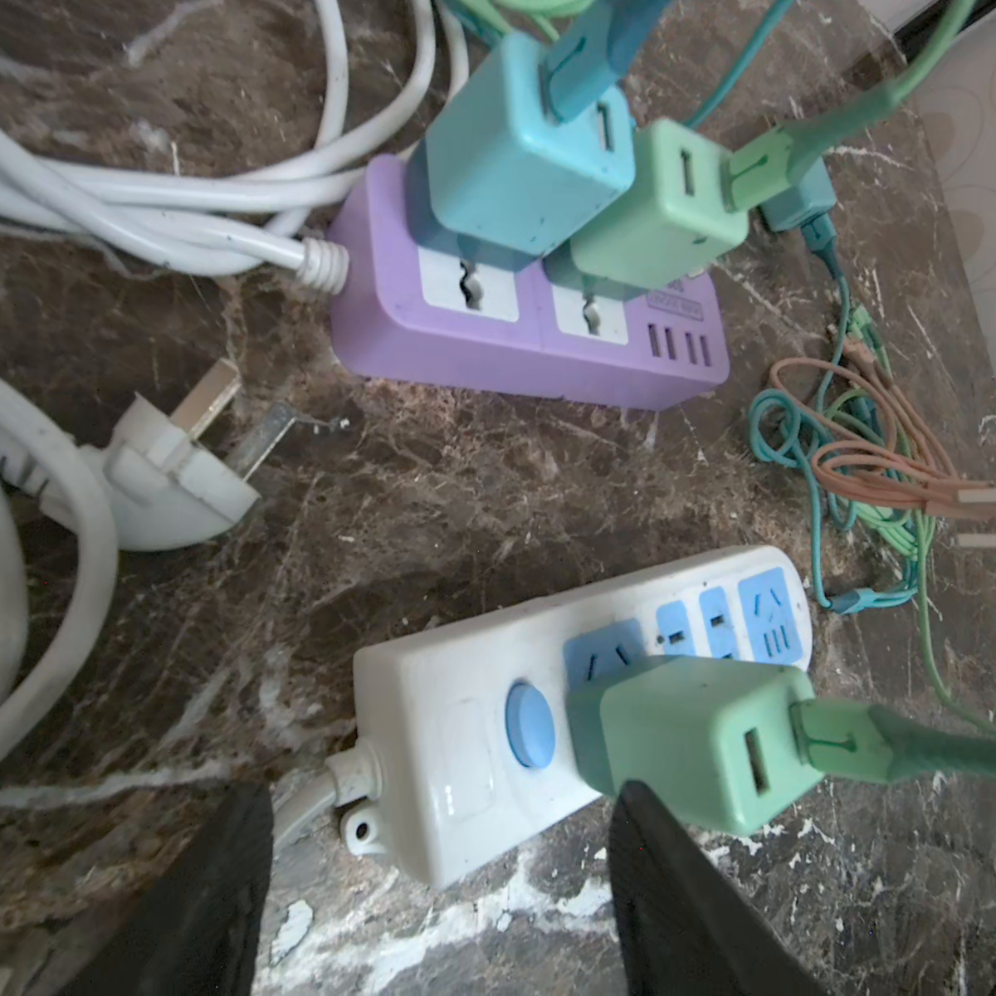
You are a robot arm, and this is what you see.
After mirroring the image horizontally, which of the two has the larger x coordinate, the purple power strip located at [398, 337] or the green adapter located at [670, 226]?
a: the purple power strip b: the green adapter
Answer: a
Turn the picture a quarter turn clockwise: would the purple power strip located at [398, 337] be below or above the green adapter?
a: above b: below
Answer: a
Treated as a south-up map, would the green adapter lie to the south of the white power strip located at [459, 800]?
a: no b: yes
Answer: b
